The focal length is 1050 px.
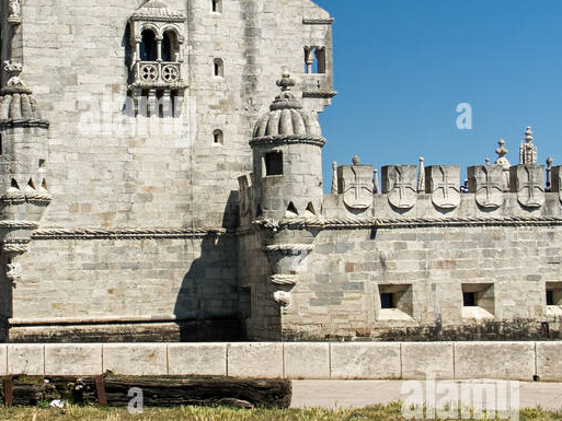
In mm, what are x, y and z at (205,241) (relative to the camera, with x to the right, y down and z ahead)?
(-1923, 774, 26524)

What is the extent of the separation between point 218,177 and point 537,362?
35.8 ft

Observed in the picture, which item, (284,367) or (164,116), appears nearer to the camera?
(284,367)

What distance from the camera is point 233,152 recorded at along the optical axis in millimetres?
26924

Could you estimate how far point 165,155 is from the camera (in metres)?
26.2

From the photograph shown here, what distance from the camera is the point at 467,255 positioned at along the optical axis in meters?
26.0

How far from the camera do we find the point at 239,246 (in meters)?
26.8

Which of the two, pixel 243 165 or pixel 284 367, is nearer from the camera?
pixel 284 367

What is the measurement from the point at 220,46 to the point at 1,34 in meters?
5.82

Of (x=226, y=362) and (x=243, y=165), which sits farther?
(x=243, y=165)

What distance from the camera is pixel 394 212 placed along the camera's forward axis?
25472 millimetres

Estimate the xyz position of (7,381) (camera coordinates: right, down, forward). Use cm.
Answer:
(-403, 253, 1517)

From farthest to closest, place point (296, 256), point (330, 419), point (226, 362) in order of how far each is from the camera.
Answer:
point (296, 256) > point (226, 362) > point (330, 419)

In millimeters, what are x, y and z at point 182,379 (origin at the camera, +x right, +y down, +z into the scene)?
(-1438, 2462, 15238)

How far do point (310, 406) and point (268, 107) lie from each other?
41.0 feet

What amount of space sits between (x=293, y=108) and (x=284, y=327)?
507 centimetres

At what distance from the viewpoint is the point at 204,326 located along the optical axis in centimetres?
2629

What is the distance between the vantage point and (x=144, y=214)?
26.0 metres

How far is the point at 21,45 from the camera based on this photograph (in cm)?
2509

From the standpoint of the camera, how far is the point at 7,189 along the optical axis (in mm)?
23805

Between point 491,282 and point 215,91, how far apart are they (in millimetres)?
8245

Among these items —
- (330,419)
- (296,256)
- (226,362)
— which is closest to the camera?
(330,419)

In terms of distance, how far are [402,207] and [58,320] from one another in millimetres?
8666
